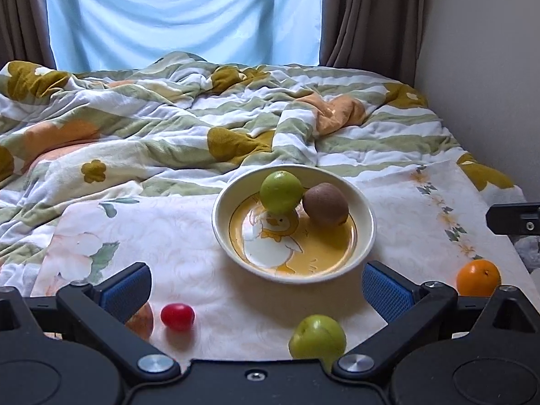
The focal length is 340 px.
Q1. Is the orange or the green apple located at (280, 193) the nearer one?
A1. The orange.

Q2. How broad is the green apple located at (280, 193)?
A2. 0.051 m.

